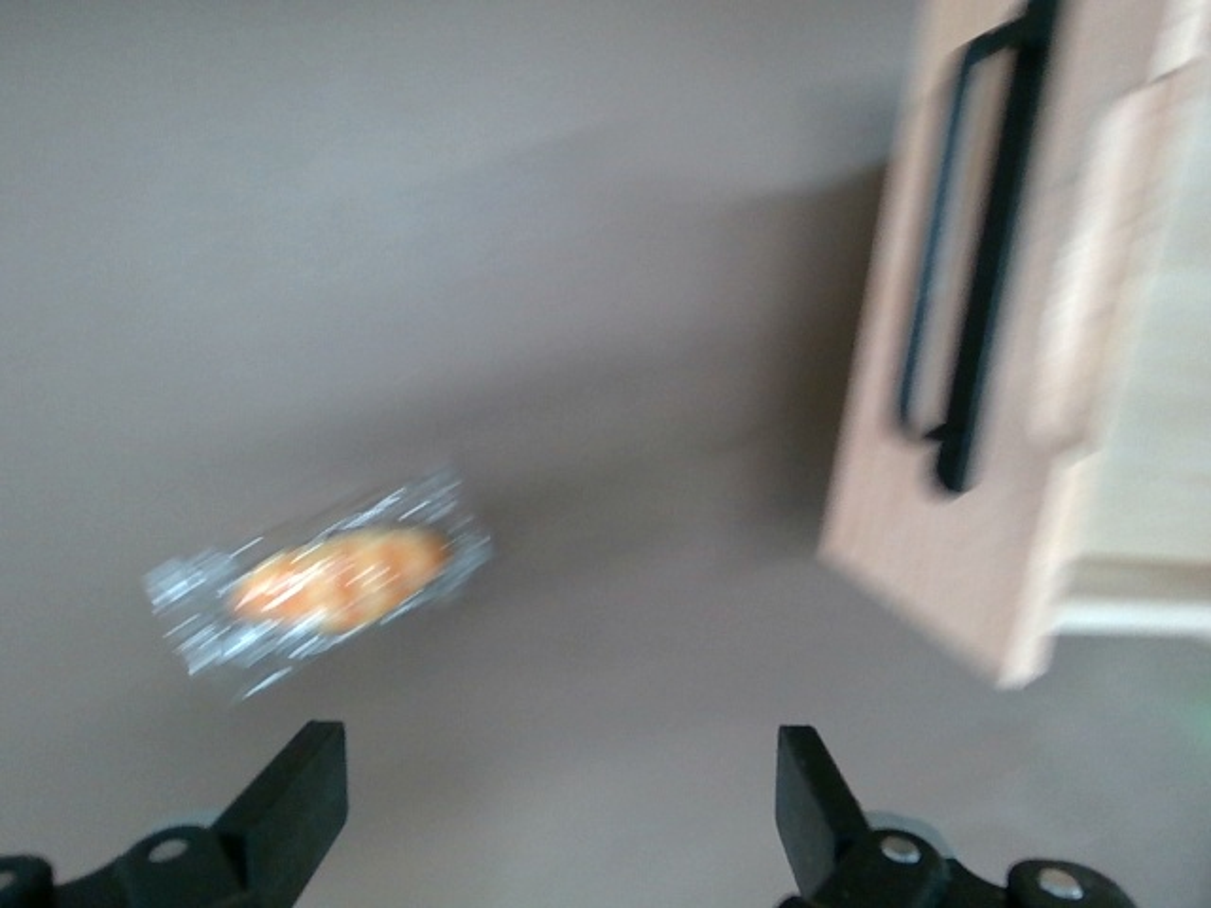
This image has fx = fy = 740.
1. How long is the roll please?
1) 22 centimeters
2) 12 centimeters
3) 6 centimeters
1
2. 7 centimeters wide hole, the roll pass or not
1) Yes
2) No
2
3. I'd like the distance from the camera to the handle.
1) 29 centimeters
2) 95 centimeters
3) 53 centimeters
1
